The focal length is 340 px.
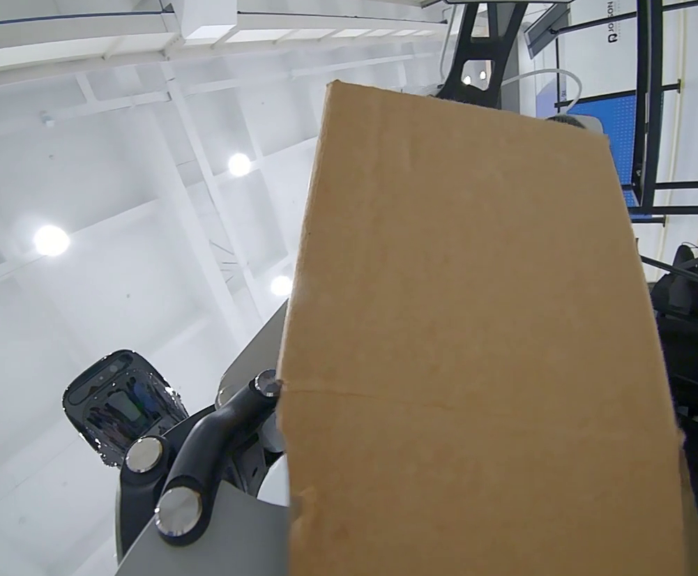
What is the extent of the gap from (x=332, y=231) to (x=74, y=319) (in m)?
3.486

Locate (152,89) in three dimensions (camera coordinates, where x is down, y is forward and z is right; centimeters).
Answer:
(-179.9, 277.2, -179.6)

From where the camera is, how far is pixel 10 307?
7.544 ft

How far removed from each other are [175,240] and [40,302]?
119.3cm

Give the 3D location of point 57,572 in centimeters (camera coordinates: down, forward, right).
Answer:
(271.2, 266.7, -273.6)

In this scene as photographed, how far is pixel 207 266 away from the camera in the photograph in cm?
321.0

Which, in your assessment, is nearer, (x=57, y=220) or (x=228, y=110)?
(x=57, y=220)

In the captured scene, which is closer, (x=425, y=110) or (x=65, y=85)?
(x=425, y=110)

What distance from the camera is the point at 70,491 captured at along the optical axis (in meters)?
2.704

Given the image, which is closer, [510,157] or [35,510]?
[510,157]

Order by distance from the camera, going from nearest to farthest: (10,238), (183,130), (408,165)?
1. (408,165)
2. (10,238)
3. (183,130)

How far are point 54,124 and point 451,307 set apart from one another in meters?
3.563

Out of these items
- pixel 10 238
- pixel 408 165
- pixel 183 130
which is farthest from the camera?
pixel 183 130

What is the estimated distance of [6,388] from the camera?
2.332 meters

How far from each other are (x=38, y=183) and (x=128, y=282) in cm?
103.8

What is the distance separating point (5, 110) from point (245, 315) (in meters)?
2.598

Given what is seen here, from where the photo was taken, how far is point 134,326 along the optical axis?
115.24 inches

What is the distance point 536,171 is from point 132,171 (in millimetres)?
3521

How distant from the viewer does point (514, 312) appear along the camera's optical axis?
0.068 meters

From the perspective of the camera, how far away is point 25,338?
7.841 ft

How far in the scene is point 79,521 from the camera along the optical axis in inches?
108.99

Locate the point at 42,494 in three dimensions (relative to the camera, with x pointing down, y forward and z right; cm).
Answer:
(184.2, 255.9, -271.6)

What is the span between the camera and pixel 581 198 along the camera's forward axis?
0.080m
